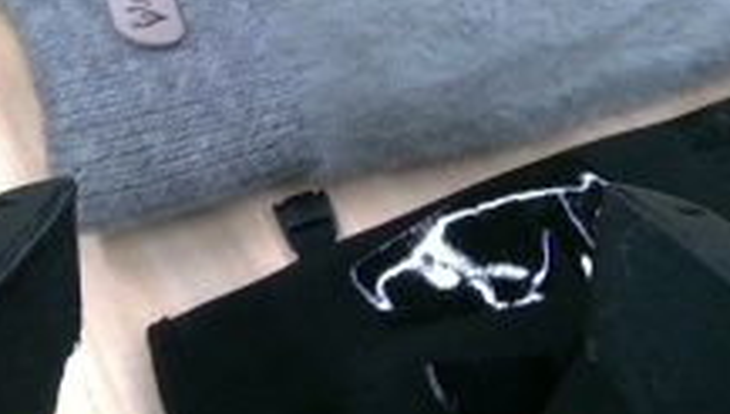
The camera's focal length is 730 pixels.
The additional distance from the camera to pixel (627, 102), beyond pixel (724, 267), is 11.8 cm.
From where the picture was taken, pixel (398, 176) is about 19.2 cm away.
From the viewpoint of this photo, pixel (566, 318) is 17.2 cm away.
The depth of pixel (516, 321) is 17.0 cm.
